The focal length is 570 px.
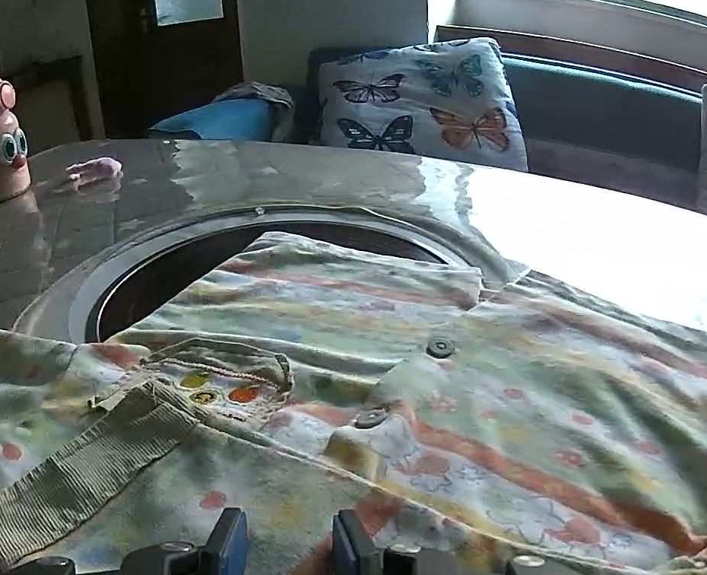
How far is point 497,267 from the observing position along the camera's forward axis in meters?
0.385

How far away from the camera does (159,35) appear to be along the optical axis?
8.480ft

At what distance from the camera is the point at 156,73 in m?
2.669

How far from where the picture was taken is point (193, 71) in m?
2.572

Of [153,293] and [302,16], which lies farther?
[302,16]

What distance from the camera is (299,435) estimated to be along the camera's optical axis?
221 millimetres

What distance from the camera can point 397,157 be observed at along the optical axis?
0.638m

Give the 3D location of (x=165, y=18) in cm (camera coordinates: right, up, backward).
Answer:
(-92.3, 145.0, -260.8)

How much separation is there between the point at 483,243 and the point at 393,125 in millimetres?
1317

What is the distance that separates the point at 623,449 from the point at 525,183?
0.397 m

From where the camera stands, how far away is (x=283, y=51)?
215.4 cm

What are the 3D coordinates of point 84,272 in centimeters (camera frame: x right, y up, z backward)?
(-19.7, 1.6, -38.4)

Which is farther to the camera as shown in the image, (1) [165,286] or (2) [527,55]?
(2) [527,55]

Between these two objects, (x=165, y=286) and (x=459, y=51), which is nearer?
(x=165, y=286)

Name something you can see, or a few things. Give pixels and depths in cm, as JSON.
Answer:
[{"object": "dark teal bench seat", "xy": [591, 96], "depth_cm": 166.7}, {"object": "glossy grey quilted-pattern worktop", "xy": [576, 217], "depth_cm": 48.5}, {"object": "white butterfly-print cushion", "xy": [420, 103], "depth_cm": 167.0}]

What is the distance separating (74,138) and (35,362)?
2936mm

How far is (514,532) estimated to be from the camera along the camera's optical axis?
18.0cm

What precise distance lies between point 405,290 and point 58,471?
228 millimetres
